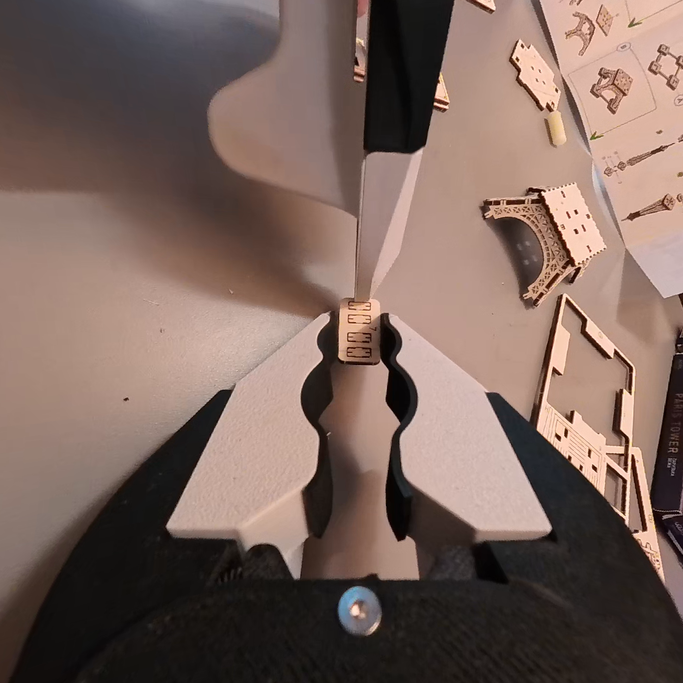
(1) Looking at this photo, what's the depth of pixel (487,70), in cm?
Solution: Roughly 27.1 cm from the viewpoint.
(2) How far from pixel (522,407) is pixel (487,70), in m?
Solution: I get 0.243 m.
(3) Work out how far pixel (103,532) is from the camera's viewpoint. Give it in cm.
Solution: 6.4 cm.
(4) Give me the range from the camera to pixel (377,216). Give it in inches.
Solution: Estimated at 4.4 in.
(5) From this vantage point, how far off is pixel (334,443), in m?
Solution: Roughly 0.143 m from the viewpoint.
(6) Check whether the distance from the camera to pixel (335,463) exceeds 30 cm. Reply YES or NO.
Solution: NO.
